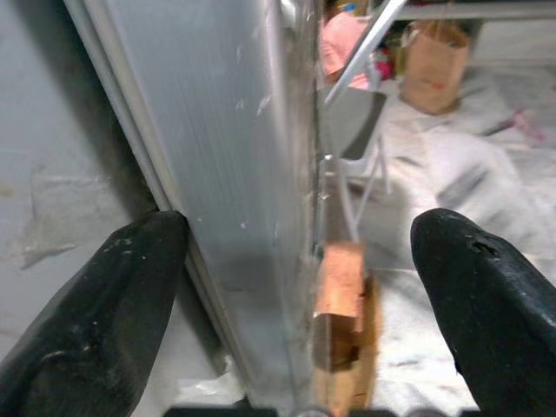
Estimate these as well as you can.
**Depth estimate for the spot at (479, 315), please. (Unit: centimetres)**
6.9 centimetres.

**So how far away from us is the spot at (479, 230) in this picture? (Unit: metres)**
0.085 metres.

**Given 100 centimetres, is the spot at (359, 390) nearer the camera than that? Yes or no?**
Yes.

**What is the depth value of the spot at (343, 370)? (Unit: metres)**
0.835 metres.

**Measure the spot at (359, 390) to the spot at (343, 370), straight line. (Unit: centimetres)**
5.5 centimetres.

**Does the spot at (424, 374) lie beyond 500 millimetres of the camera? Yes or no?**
Yes.

